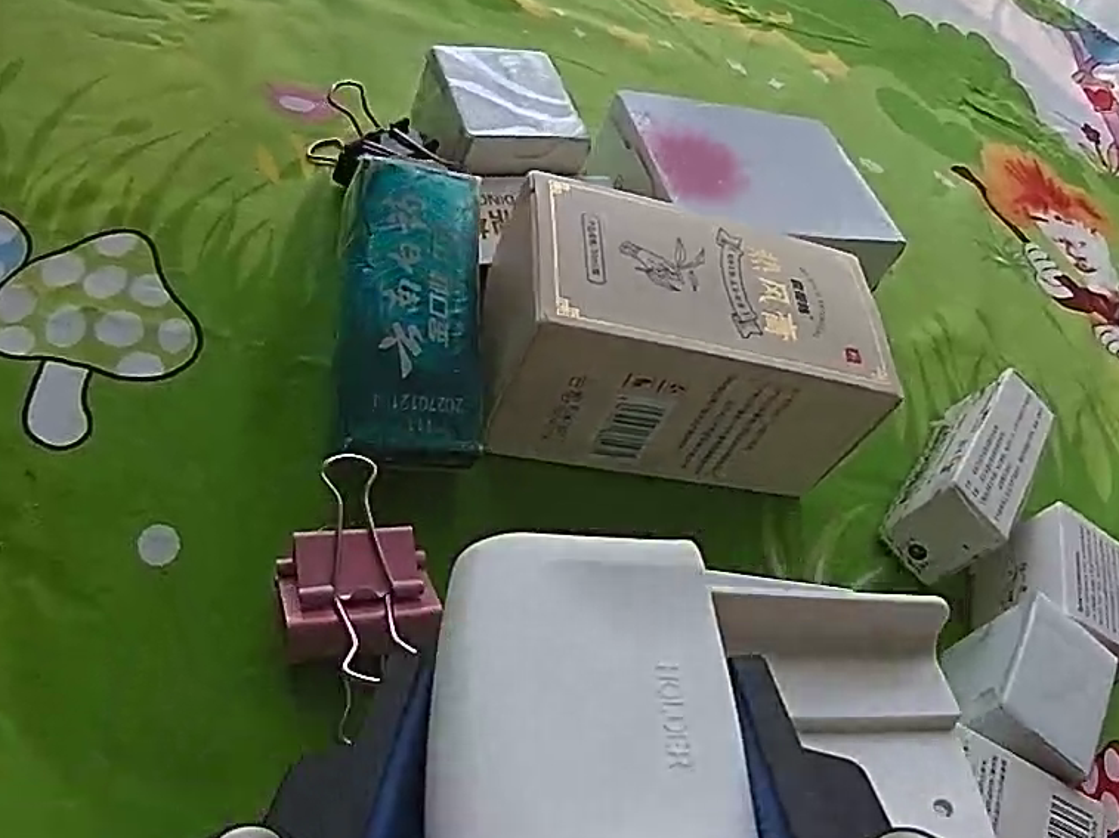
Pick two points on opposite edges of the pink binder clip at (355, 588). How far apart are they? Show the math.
Real span ≈ 3.2 cm
Opposite edges: (286, 627), (422, 552)
Span in pixels = √((422 - 286)² + (627 - 552)²) = 155 px
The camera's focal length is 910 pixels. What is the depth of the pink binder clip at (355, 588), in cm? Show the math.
Distance from the camera = focal length · real span / span in pixels = 910 · 3.2 / 155 = 18.8 cm
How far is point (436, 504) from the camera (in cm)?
21.5
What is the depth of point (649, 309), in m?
0.202
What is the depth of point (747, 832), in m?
0.084
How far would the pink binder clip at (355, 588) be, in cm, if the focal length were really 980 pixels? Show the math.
Distance from the camera = focal length · real span / span in pixels = 980 · 3.2 / 155 = 20.2 cm
